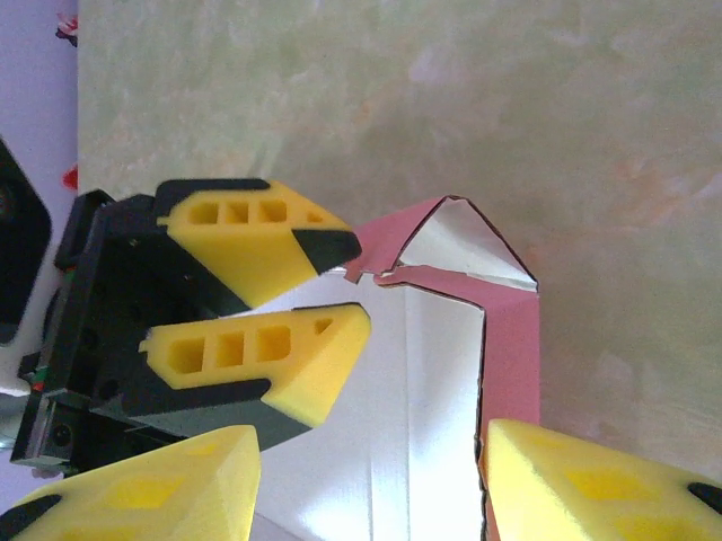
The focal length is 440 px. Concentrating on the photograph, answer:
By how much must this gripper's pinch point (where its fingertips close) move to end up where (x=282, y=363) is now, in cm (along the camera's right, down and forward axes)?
(-2.4, -1.1, 2.8)

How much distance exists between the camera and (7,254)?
0.380 feet

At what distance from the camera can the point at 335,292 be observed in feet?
0.851

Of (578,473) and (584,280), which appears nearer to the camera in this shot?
(578,473)

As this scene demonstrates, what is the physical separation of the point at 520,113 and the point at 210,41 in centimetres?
25.8

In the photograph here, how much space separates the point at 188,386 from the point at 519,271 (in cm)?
13.5

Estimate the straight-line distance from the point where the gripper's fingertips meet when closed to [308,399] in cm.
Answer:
3.7

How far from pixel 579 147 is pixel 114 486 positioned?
0.613ft

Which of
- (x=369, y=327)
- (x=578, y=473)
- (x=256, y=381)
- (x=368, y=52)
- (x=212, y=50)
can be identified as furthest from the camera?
(x=212, y=50)

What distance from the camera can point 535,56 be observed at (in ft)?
0.606

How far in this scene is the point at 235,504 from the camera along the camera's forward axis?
0.079m

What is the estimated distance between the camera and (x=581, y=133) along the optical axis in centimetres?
17.6

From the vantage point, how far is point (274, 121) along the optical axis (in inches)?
11.53

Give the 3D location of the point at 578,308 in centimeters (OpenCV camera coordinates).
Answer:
(8.9, 1.5, 18.2)

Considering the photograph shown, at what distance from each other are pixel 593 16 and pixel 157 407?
0.673 feet

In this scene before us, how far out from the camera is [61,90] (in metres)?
0.523

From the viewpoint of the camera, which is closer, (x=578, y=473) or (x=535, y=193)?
(x=578, y=473)

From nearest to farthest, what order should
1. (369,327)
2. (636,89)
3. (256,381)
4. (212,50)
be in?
(256,381) → (369,327) → (636,89) → (212,50)

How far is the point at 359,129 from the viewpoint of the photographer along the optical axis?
24.8 cm

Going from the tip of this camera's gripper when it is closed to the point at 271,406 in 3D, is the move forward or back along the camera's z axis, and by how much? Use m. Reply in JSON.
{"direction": "forward", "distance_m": 0.025}

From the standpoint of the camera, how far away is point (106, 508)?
0.062 metres

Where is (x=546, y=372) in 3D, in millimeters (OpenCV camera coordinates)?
(80, 44, 191)

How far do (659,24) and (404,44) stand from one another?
113mm

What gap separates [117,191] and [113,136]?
0.185 ft

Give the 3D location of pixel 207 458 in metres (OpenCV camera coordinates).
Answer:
(-0.027, 0.032, 0.075)

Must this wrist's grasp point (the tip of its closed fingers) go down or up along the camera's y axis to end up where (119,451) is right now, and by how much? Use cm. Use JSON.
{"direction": "down", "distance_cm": 1.9}

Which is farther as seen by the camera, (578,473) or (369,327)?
(369,327)
